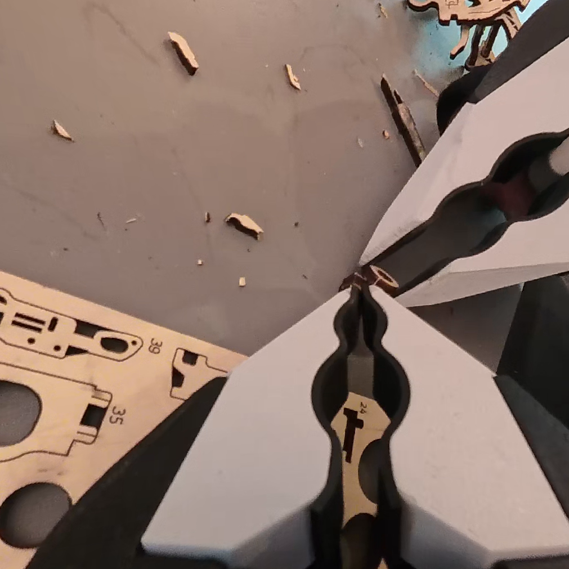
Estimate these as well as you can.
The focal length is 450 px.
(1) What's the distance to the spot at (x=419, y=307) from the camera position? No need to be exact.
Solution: 191 mm
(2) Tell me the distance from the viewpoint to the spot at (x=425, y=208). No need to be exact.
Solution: 147 mm
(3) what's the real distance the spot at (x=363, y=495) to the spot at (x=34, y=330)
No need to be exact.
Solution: 103 mm
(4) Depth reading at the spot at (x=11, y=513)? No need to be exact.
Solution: 97 mm
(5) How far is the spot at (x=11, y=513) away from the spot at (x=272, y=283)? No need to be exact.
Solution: 87 mm
